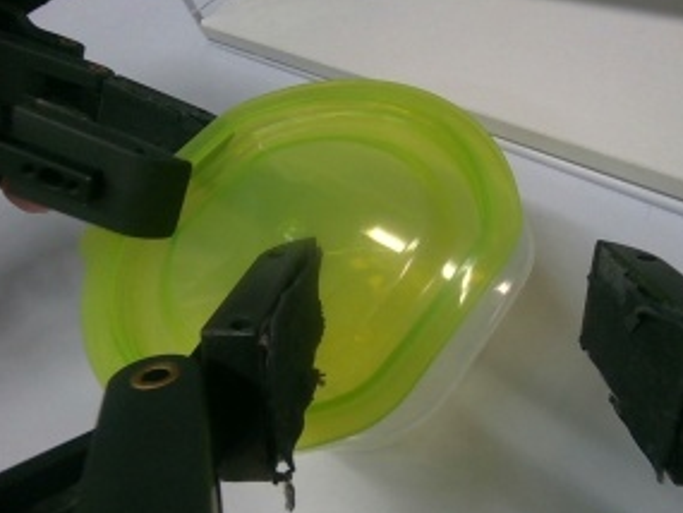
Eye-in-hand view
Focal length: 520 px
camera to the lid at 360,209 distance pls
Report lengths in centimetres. around 12.5 cm
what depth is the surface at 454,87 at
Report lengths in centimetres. around 21.0 cm
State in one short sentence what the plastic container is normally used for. It is normally used for storing food.
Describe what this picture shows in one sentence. A clear plastic container with a translucent yellow-green lid sits on a white surface, with black gripper parts around it.
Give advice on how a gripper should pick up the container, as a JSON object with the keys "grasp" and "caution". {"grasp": "Close the fingers on opposite sides of the container's body, below the rim.", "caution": "Use gentle force so the plastic doesn't bend, and avoid lifting by the top in case it pops off."}
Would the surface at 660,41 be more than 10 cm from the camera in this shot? yes
